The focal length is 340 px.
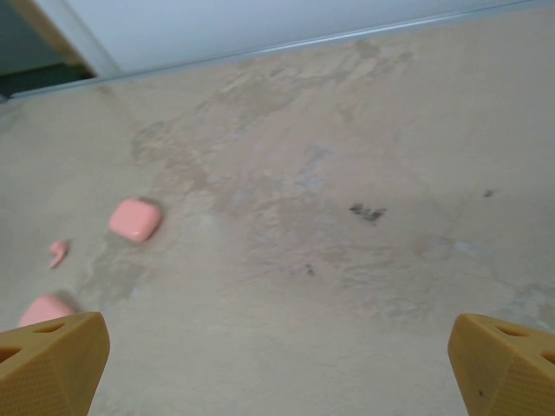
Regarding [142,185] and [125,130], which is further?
[125,130]

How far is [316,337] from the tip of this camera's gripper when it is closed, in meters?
0.188

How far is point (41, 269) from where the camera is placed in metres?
0.408

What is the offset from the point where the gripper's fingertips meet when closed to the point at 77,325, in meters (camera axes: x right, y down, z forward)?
(-0.050, -0.007, -0.011)

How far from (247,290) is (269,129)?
0.200 m

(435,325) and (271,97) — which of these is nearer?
(435,325)

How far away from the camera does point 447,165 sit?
312 mm

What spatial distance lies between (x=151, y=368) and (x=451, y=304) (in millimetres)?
254

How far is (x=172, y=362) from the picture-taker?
293 mm

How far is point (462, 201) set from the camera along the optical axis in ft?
0.947

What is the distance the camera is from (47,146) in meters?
0.562

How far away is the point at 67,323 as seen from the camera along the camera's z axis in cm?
8.3

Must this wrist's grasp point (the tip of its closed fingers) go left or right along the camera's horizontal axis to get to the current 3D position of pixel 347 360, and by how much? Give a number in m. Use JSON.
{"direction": "right", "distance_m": 0.050}

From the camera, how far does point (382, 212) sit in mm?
306

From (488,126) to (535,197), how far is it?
85 millimetres

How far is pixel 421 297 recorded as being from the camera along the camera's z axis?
0.848ft

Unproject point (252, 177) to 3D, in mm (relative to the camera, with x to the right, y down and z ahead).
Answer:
(-29, -33, 379)

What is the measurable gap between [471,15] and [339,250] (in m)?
0.350

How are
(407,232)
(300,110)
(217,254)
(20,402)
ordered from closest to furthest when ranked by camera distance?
(20,402)
(407,232)
(217,254)
(300,110)

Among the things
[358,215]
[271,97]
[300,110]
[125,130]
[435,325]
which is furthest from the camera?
[125,130]

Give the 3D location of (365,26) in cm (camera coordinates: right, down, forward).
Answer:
(13.6, -28.5, 53.0)

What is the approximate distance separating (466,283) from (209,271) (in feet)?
0.732

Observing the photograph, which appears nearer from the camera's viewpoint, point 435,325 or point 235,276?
point 435,325

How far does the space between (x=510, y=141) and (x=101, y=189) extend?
0.473m

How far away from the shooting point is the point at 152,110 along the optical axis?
51.9cm

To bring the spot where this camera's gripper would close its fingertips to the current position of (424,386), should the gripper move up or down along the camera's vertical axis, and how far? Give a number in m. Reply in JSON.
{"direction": "down", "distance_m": 0.086}

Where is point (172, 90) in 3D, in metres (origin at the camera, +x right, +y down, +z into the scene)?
(-0.168, -0.184, 0.533)
